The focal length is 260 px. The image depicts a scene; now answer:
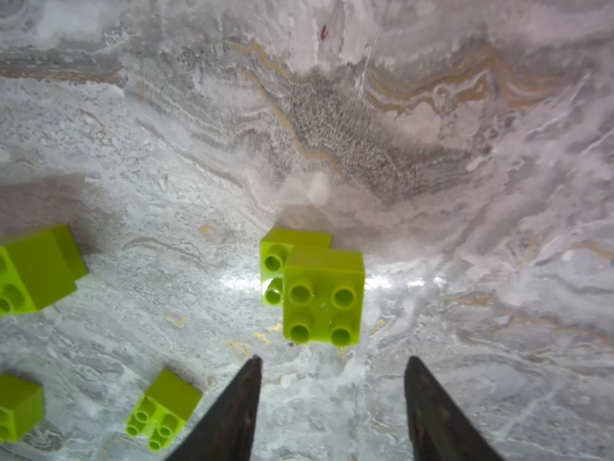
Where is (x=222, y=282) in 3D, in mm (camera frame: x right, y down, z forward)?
(-48, 28, 156)

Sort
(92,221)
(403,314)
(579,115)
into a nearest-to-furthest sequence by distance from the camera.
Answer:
(579,115) → (403,314) → (92,221)

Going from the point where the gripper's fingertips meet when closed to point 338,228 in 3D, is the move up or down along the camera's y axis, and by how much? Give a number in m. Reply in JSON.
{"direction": "up", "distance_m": 0.050}

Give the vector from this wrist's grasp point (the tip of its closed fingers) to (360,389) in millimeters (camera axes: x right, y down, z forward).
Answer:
(25, 44, 66)

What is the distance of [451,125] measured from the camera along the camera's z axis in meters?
0.108

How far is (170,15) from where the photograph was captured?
11.8 centimetres

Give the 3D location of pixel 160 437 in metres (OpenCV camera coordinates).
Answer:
(-0.092, 0.122, 0.175)

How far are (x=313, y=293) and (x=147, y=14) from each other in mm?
135

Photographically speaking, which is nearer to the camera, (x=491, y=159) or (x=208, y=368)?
(x=491, y=159)

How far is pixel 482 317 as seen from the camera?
0.433ft

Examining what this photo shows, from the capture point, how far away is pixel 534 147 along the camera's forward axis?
0.104 m

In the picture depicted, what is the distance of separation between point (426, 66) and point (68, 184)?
19.3 cm

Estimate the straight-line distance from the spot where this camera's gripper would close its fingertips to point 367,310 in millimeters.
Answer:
55

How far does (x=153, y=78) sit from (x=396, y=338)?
6.95 inches

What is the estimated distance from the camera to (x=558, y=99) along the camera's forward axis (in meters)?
0.097

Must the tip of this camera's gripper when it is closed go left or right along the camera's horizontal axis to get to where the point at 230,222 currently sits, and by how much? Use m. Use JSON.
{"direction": "left", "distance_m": 0.050}

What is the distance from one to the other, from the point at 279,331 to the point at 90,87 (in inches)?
6.05

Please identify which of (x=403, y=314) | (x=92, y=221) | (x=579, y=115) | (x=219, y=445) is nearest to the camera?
(x=219, y=445)

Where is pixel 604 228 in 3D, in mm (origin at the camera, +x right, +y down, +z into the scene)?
(138, -1, 107)

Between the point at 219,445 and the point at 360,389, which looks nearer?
the point at 219,445

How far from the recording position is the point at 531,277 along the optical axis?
12.1 cm

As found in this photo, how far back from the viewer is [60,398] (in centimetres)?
21.7

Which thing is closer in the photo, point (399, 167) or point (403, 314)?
point (399, 167)

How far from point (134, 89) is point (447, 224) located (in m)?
0.163

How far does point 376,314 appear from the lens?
14.4 centimetres

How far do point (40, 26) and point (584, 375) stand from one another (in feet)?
1.055

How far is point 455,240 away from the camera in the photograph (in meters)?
0.123
